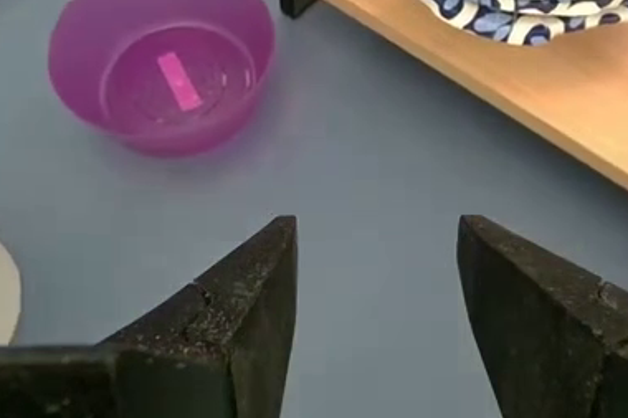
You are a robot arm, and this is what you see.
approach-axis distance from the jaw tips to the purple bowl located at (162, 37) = 254 millimetres.
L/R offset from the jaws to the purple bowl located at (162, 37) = 120 millimetres left.
